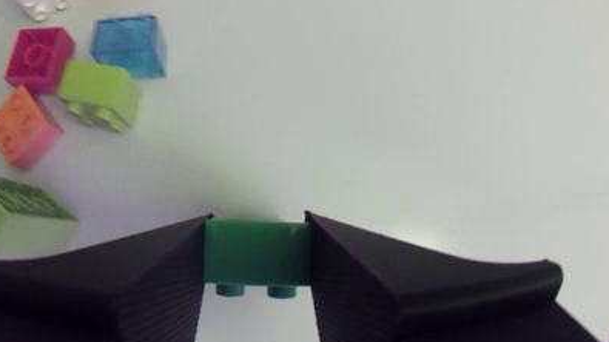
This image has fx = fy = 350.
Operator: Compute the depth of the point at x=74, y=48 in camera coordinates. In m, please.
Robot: From the viewpoint of this photo, the point at x=74, y=48 is 0.158 m away.
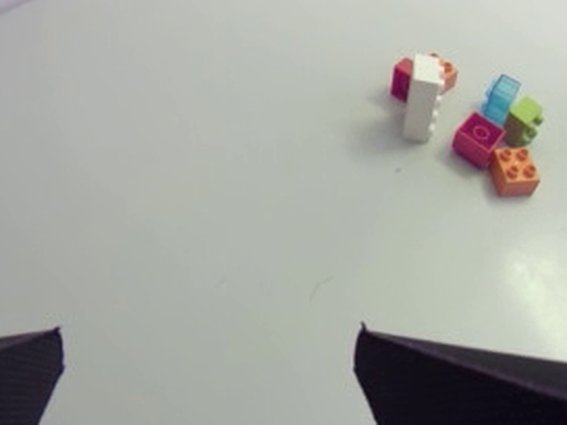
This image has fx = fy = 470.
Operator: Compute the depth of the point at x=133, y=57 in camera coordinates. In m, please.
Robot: From the viewpoint of this photo, the point at x=133, y=57 is 0.450 m away.
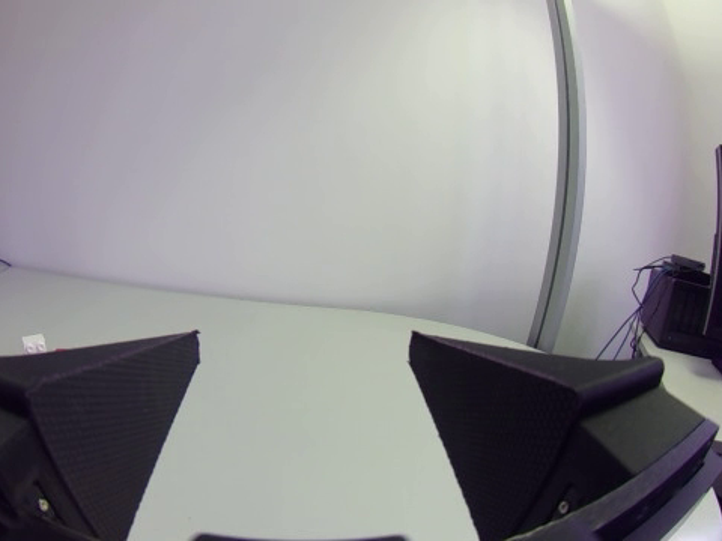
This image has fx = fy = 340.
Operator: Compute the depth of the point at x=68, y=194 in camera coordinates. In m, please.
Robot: From the viewpoint of this photo, the point at x=68, y=194 is 0.628 m away.
